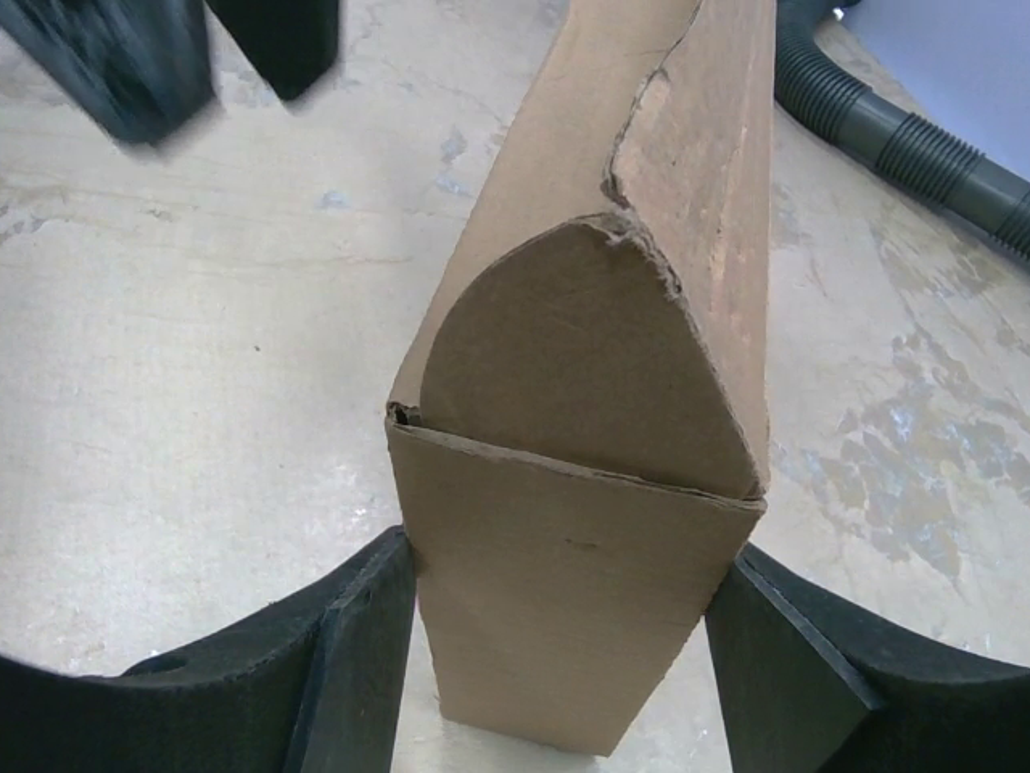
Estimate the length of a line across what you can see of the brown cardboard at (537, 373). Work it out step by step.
Real span ≈ 5.7 cm
Opposite edges: (400, 372), (762, 377)
Span in pixels = sqrt((762 - 400)^2 + (377 - 372)^2) = 362 px
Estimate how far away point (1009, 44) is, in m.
0.583
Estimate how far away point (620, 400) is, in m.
0.093
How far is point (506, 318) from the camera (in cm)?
8.6
